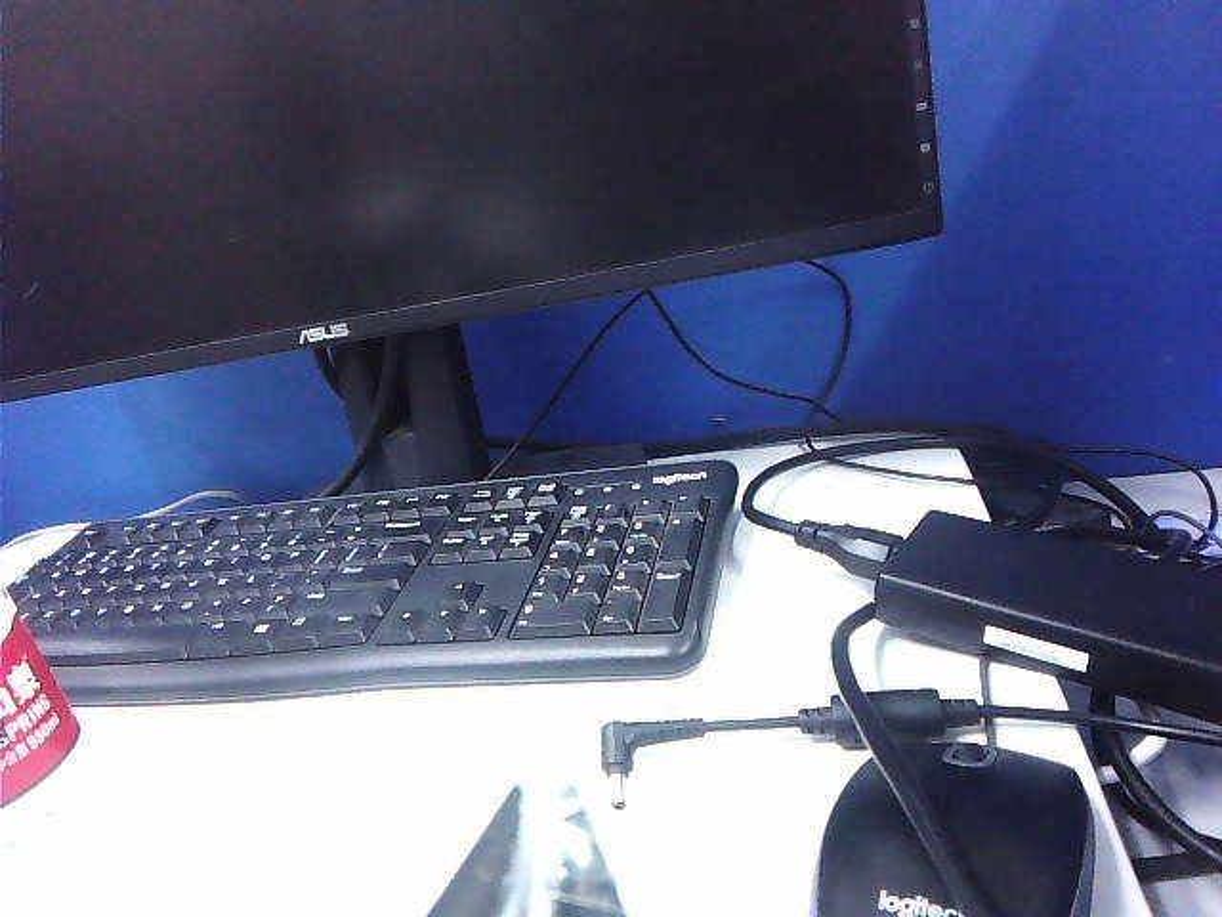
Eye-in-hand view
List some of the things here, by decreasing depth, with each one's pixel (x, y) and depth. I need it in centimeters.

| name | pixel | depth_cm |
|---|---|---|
| black power cable | [827, 390] | 57.5 |
| black power cable | [323, 360] | 53.2 |
| black power cable | [388, 377] | 50.6 |
| black power cable | [1138, 530] | 45.1 |
| black computer monitor | [188, 182] | 44.2 |
| black keyboard | [611, 574] | 39.5 |
| black power adapter | [1112, 621] | 30.0 |
| black power cable | [1146, 803] | 28.5 |
| black power cable | [911, 715] | 28.2 |
| black computer mouse | [1022, 826] | 20.9 |
| black power cable | [963, 887] | 19.2 |

